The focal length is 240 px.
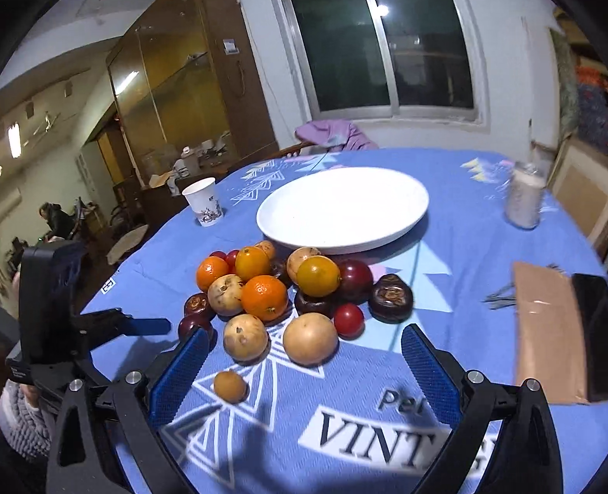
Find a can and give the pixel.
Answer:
(525, 199)

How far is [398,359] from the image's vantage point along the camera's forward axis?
0.169m

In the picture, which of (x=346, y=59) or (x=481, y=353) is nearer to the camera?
(x=481, y=353)

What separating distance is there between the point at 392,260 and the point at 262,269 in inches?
5.84

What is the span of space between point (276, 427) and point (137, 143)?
2.213 m

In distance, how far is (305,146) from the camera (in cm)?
123.7

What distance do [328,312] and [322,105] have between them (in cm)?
161.0

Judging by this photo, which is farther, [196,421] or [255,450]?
[196,421]

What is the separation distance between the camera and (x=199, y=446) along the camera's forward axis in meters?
0.126

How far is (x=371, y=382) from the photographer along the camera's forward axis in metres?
0.159

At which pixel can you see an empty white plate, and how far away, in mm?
(343, 208), 380 mm

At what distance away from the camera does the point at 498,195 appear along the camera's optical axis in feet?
1.071

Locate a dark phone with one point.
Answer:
(594,333)

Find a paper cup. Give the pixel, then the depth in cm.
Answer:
(204, 202), 43.3 cm

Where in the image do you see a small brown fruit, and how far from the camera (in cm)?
(229, 386), 16.0 cm

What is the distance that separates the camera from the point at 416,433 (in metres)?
0.111

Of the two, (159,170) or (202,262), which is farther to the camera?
(159,170)

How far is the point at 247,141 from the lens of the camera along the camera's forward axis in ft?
4.311

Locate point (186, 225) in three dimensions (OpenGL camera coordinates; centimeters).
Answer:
(-26.2, 5.1, -49.0)

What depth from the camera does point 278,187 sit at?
1.793 feet

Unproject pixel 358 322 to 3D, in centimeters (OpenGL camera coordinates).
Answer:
(4.6, -6.4, -19.2)

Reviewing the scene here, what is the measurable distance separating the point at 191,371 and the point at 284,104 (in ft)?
5.348
